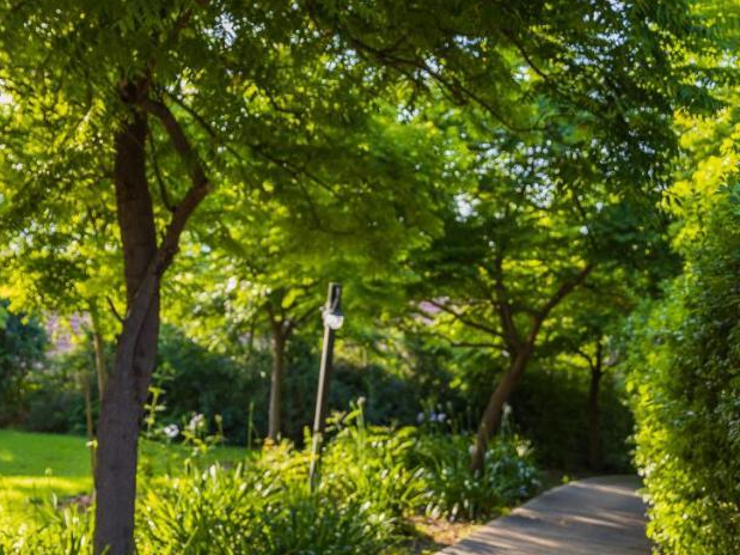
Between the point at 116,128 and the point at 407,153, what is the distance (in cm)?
273

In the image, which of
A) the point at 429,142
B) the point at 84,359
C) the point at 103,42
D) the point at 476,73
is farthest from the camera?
the point at 84,359

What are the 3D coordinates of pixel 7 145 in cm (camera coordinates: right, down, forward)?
(-222, -80, 542)

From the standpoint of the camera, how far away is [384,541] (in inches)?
295

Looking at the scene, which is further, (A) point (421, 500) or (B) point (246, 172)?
(A) point (421, 500)

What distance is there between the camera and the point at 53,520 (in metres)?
5.25

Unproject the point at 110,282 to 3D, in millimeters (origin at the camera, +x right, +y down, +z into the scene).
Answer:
(-1905, 46, 6408)

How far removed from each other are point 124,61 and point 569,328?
13011 mm

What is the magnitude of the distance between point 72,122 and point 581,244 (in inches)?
280

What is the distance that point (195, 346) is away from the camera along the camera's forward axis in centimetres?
1909

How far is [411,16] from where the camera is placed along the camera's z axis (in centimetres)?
424

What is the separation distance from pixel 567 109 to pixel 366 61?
3.97 ft

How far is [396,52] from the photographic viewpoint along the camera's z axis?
4.74m

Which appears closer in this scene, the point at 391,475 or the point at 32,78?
the point at 32,78

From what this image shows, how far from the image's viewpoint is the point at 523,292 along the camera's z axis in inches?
516

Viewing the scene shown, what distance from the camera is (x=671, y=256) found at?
11.0 m

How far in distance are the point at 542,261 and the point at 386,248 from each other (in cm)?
651

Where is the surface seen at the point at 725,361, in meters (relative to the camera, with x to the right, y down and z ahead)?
(1.53, 0.37, 3.77)

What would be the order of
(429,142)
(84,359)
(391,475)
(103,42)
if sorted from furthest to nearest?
1. (84,359)
2. (391,475)
3. (429,142)
4. (103,42)

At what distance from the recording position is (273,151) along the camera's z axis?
17.1 feet

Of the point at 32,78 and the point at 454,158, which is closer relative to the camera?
the point at 32,78

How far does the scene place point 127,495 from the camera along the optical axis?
4899 millimetres

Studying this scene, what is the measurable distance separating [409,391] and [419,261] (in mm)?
8105
